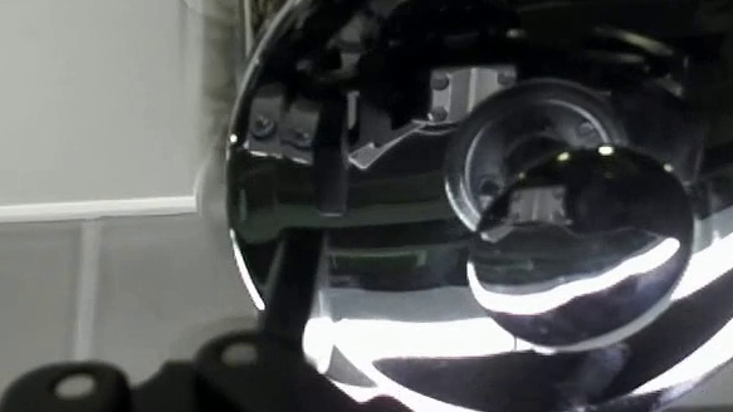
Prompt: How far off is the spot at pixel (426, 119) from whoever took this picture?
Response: 17.9 centimeters.

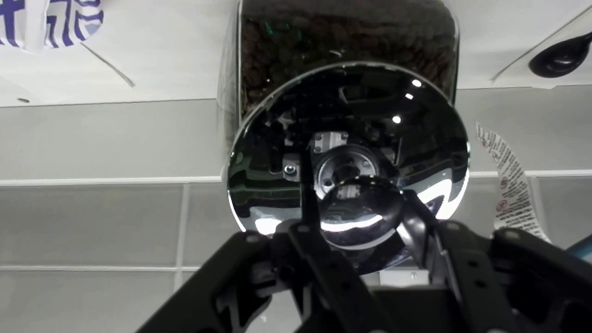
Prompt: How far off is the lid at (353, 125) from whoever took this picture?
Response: 17.1 centimeters.

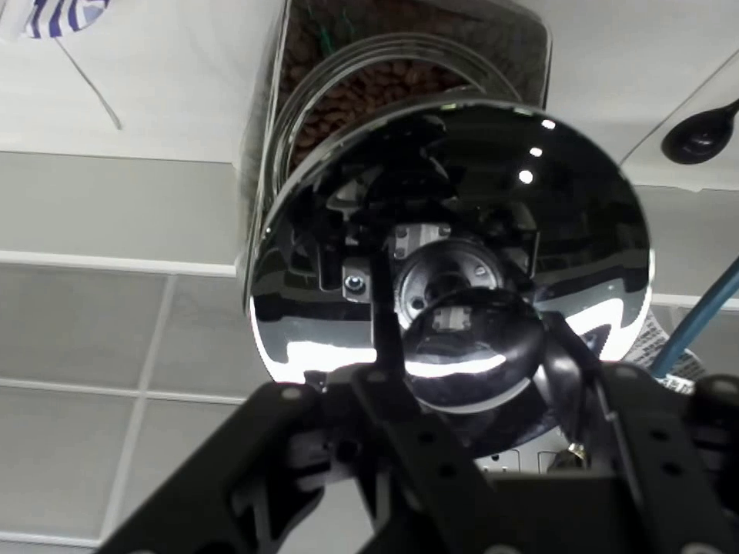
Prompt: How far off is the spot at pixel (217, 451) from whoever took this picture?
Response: 9.9 centimeters.

